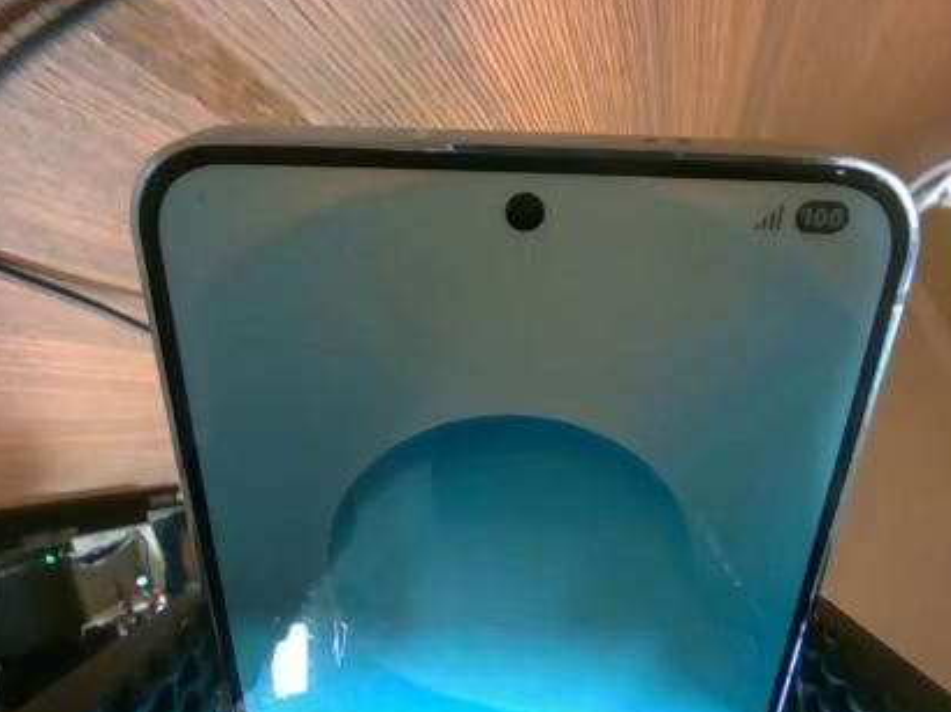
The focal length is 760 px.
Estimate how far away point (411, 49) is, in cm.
20.0
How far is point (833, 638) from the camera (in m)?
0.082
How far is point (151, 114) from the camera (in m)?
0.181
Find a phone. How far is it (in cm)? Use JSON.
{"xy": [523, 344], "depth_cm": 7.2}
